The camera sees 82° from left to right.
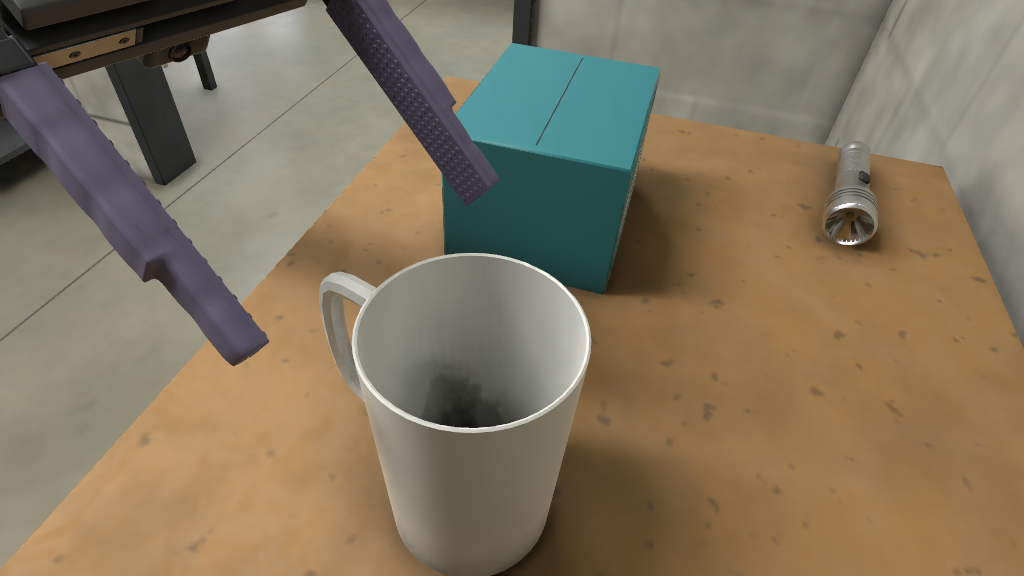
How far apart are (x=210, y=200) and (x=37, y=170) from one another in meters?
0.63

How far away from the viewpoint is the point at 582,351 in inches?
10.10

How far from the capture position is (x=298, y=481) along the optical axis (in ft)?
1.16

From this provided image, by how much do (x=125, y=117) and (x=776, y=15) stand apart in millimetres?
1833

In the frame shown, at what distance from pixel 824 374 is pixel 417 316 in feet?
1.04

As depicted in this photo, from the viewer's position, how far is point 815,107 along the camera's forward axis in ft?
4.00

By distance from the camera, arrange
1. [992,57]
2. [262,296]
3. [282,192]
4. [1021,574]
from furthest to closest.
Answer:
[282,192] > [992,57] > [262,296] > [1021,574]

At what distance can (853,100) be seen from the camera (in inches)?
44.90

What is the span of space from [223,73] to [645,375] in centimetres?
271.3

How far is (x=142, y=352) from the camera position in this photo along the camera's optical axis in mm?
1452

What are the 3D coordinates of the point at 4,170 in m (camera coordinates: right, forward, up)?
(-1.693, 1.966, 0.392)

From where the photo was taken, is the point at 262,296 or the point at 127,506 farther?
the point at 262,296

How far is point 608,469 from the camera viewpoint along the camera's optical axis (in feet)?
1.22

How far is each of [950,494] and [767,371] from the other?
0.13 meters

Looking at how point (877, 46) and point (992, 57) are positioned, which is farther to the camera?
point (877, 46)

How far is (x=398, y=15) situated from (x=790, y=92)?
8.232 feet

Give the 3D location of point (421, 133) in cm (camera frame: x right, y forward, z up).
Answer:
(-4.6, 30.2, 7.9)

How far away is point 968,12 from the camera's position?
30.07 inches

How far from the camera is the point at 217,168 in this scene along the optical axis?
6.688 feet

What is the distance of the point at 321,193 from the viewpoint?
6.447 feet

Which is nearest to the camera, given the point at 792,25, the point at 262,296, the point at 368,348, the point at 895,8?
the point at 368,348

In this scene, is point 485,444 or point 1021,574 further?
point 1021,574

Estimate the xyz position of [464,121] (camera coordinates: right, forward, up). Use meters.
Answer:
(-0.035, 0.438, 0.124)
